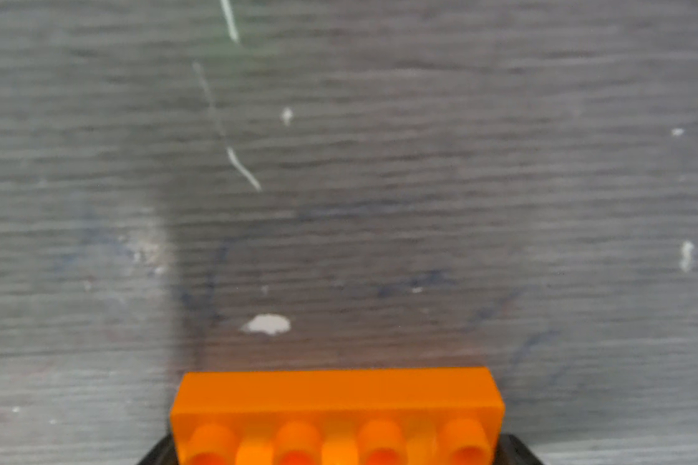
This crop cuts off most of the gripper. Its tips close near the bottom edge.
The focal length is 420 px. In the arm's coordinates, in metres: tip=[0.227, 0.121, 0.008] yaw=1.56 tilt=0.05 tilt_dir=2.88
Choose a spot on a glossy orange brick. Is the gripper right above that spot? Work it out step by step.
Glossy orange brick: at (333, 395)
Spot straight below the gripper: (355, 453)
Error right in the image ≈ -0.004 m
Error up in the image ≈ 0.023 m
Image right, in the arm's axes = (cos(yaw), sin(yaw)) = (cos(1.56), sin(1.56)) = (0.011, 1.000)
Image up, in the arm's axes = (-sin(yaw), cos(yaw)) = (-1.000, 0.011)
Move = error right · image right + error up · image up = -0.004 · (0.011, 1.000) + 0.023 · (-1.000, 0.011) = (-0.023, -0.004) m
Goal = tip + move = (0.227, 0.121) + (-0.023, -0.004) = (0.204, 0.117) m
Length of the move = √((-0.023)² + (-0.004)²) = 0.023 m
Lined up (within 0.02 m)? 0.023 ≥ 0.02, so no
